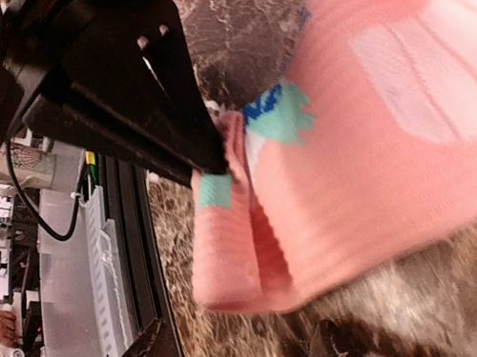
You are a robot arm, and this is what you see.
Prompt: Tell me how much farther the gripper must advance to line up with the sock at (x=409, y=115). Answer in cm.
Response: Roughly 1.3 cm ahead of the tips.

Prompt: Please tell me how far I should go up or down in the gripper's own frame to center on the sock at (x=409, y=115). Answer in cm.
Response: Move 6.7 cm up.

